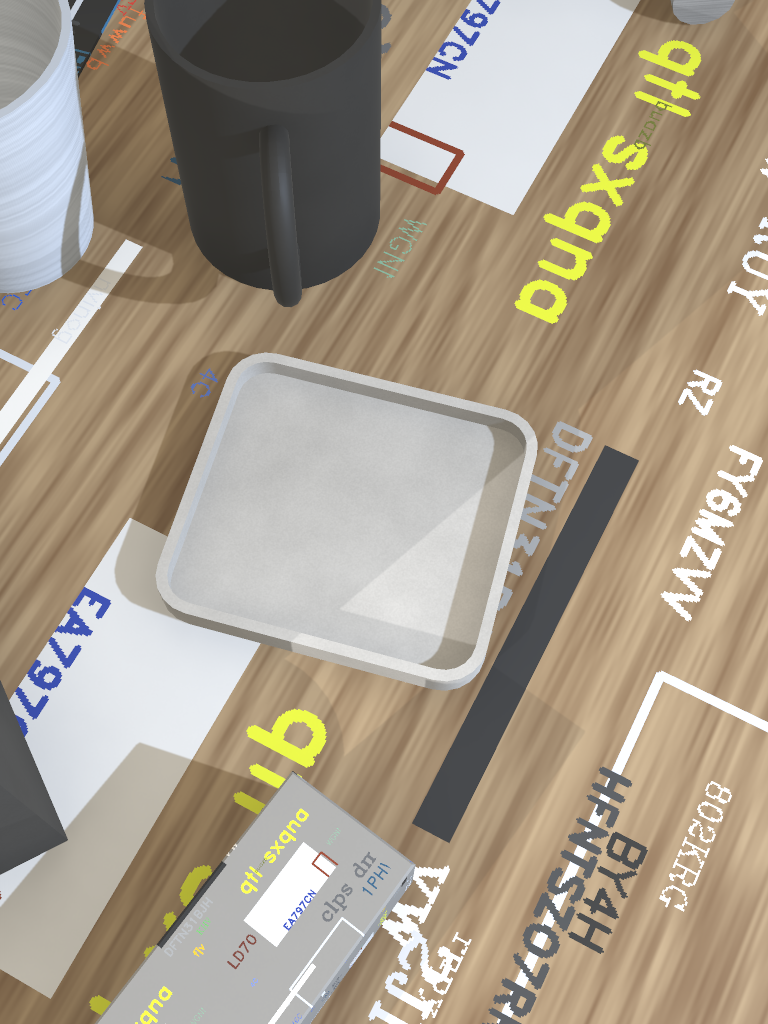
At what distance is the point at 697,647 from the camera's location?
0.452 metres

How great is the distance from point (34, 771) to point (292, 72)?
10.97 inches

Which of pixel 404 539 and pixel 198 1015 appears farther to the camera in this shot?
pixel 404 539

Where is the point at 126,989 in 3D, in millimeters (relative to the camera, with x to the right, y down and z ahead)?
(-73, 136, 371)

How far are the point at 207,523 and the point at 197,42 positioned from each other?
0.572 feet

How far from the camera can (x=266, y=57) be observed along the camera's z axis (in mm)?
497

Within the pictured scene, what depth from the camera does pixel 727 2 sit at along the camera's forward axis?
0.554m

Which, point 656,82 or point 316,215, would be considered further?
point 656,82

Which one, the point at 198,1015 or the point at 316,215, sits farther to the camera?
the point at 316,215

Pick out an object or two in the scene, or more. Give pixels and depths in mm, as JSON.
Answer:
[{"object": "mug", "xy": [274, 132], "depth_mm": 420}]

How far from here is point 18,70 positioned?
48.5 cm

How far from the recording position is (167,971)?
1.223ft

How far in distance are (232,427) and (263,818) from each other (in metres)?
0.155

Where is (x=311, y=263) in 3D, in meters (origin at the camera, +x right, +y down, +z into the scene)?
(-0.028, -0.095, 0.497)

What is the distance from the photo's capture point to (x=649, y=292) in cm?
51.1

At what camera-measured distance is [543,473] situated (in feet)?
1.572

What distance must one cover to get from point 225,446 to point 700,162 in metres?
0.231

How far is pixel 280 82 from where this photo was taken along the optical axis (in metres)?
0.409
